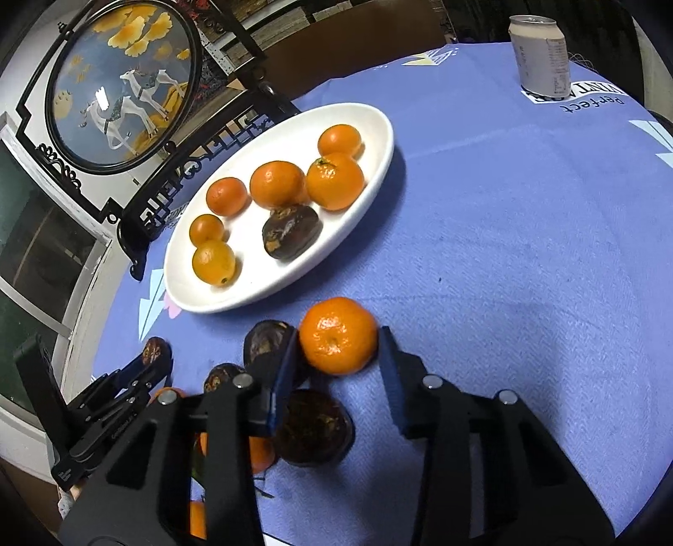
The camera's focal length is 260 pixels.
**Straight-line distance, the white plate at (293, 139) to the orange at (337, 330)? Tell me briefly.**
About 25.2 cm.

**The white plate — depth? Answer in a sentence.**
It's 28.0 cm away.

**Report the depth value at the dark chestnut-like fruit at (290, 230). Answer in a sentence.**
The dark chestnut-like fruit at (290, 230) sits about 16.2 cm away.

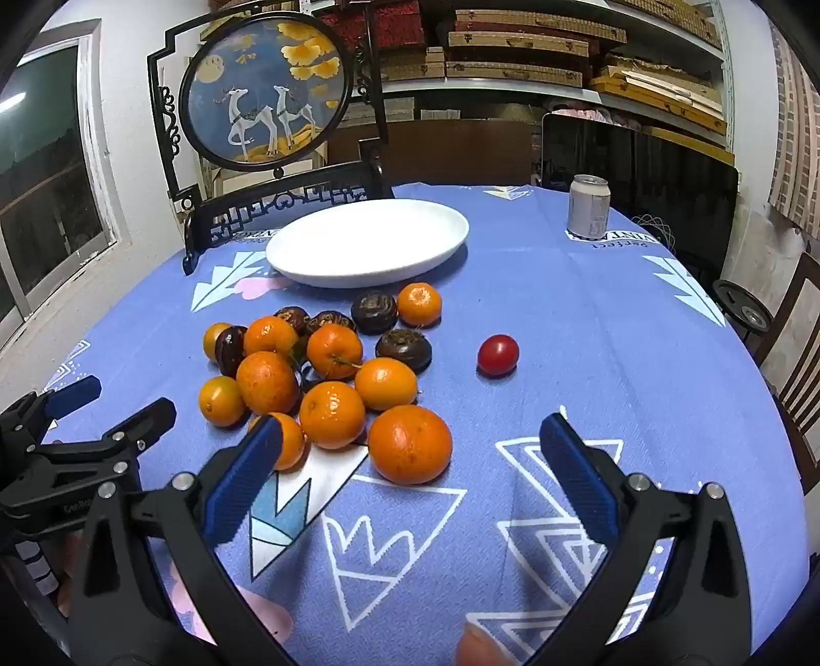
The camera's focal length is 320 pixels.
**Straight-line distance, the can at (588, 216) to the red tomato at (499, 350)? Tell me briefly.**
About 31.3 cm.

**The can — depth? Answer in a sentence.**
It's 38.4 cm away.

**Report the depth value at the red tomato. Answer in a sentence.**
The red tomato sits about 21.2 cm away.

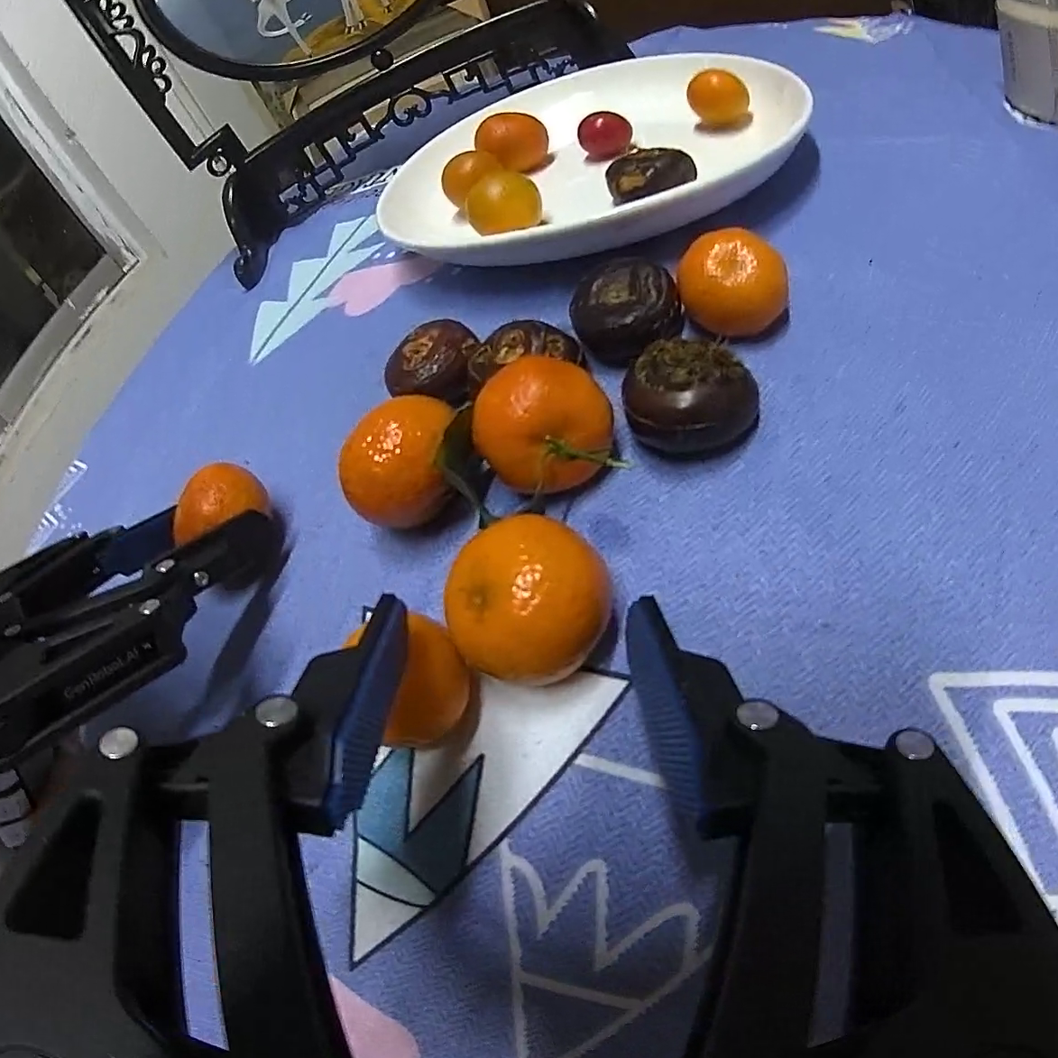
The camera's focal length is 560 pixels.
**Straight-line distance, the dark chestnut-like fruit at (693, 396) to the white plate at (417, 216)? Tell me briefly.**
About 22.7 cm.

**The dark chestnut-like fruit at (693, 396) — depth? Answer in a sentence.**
It's 14.3 cm away.

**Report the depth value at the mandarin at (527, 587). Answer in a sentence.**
The mandarin at (527, 587) sits about 11.6 cm away.

